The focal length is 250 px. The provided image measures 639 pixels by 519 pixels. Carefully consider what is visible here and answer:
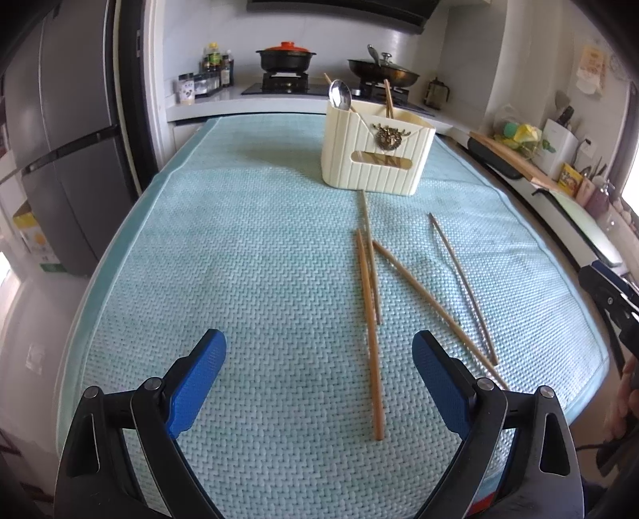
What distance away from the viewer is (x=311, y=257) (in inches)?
10.40

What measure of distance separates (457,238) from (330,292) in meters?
0.221

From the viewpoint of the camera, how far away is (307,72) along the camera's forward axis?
3.251 feet

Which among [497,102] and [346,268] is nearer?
[346,268]

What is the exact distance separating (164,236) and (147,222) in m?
0.051

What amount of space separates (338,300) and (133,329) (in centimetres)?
19.9

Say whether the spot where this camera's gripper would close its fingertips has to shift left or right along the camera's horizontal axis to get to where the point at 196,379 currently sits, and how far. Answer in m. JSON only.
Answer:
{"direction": "left", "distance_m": 0.046}

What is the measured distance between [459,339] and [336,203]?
239mm

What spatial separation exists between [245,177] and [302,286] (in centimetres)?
23.3

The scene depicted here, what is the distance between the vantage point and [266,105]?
642 mm

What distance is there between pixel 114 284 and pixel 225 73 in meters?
1.144

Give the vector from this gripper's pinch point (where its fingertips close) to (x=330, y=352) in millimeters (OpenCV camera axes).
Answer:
(11, 37, 60)

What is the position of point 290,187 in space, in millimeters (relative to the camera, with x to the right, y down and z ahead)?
(-40, -117, 361)

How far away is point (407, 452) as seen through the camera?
0.133m

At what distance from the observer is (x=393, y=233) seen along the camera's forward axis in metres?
0.304

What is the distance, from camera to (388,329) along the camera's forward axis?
0.211 metres

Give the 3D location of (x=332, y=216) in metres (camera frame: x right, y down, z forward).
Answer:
(0.019, -0.063, 0.320)

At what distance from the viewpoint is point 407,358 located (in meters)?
0.189

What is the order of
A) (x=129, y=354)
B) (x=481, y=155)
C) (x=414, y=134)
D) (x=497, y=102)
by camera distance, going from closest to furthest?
1. (x=129, y=354)
2. (x=414, y=134)
3. (x=481, y=155)
4. (x=497, y=102)

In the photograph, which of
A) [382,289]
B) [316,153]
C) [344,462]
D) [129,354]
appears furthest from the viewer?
[316,153]

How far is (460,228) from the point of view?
333 mm

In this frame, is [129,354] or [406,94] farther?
[406,94]

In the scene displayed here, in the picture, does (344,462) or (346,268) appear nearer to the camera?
(344,462)

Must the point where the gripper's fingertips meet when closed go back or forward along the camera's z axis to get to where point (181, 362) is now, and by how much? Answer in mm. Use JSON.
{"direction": "back", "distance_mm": 50}

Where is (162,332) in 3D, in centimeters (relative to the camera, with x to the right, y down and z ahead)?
(-13.8, 6.1, 18.2)

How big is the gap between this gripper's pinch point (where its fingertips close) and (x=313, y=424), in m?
0.081

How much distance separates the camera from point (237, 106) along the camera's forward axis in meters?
0.631
